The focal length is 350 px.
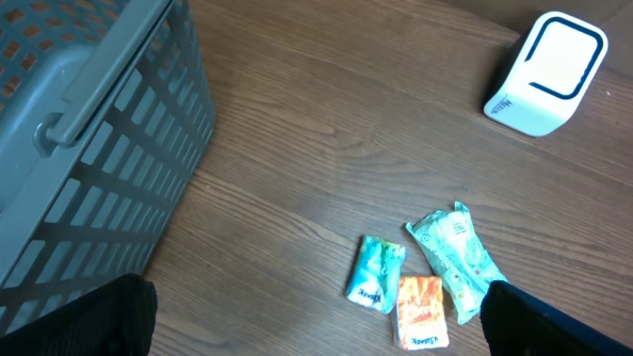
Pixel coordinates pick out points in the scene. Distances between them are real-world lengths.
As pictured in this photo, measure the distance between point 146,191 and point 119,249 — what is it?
53 millimetres

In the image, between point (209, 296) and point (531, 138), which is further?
point (531, 138)

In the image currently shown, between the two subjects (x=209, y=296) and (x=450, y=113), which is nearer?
(x=209, y=296)

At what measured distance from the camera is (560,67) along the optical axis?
0.407m

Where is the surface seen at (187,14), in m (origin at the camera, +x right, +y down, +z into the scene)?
(-0.091, -0.115, 0.240)

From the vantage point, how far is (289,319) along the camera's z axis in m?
0.399

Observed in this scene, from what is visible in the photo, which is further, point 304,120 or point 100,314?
point 304,120

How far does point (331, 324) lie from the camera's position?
0.400 metres

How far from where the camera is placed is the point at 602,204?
1.470 ft

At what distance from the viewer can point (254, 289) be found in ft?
1.327

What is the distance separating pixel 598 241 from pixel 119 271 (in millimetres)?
549

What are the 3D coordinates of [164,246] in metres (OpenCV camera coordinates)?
(-0.180, 0.082, 0.410)

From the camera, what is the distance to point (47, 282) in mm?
204

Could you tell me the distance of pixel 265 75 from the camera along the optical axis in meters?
0.467

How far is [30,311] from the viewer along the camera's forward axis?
19.9 cm

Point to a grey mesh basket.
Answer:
[69, 130]

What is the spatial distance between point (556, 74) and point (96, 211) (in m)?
0.490

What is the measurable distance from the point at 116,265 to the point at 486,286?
0.378 meters
